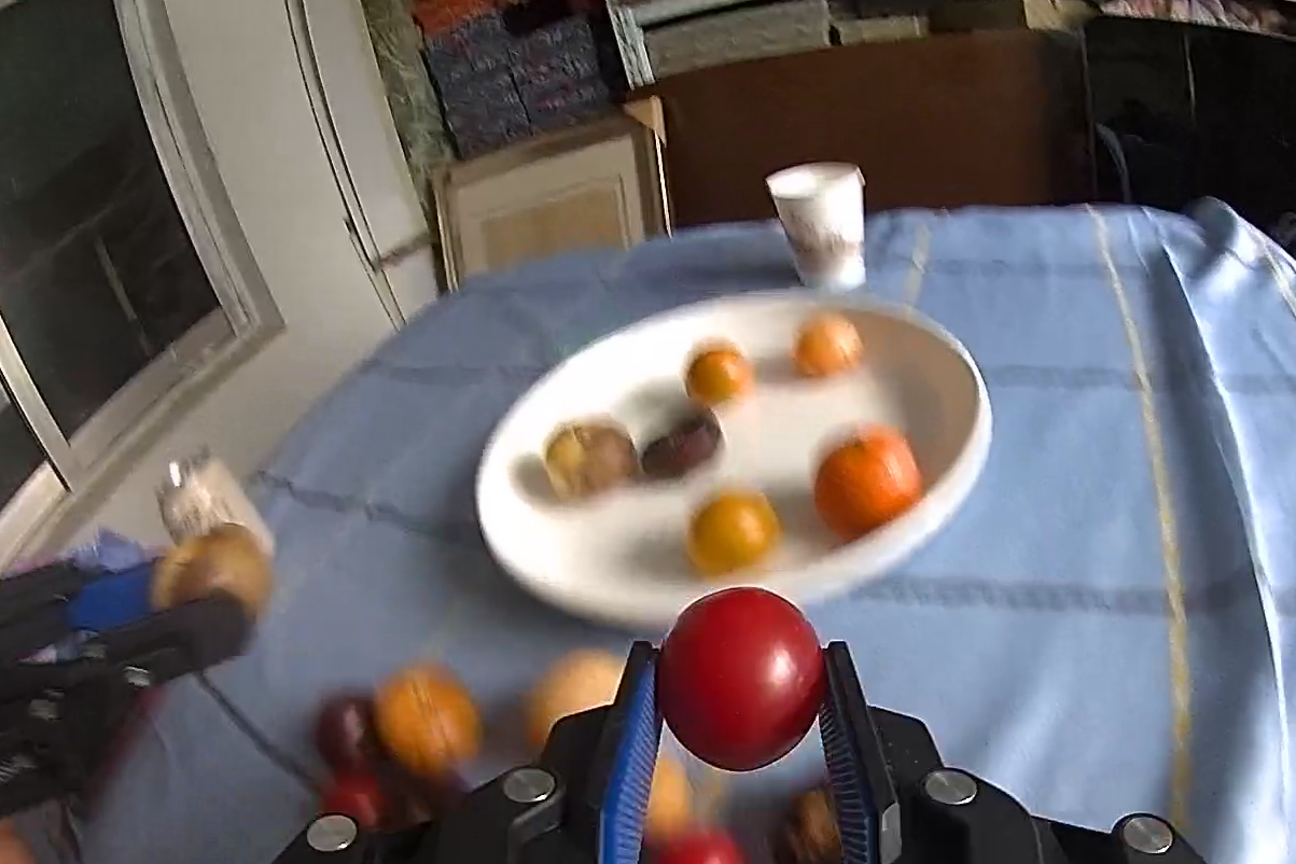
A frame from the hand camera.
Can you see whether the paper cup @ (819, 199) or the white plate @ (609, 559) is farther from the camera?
I think the paper cup.
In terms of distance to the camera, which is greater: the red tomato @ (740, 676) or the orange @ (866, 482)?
The farther one is the orange.
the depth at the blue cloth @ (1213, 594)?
It's roughly 21.3 centimeters from the lens.
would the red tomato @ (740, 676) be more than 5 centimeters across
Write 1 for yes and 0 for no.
0
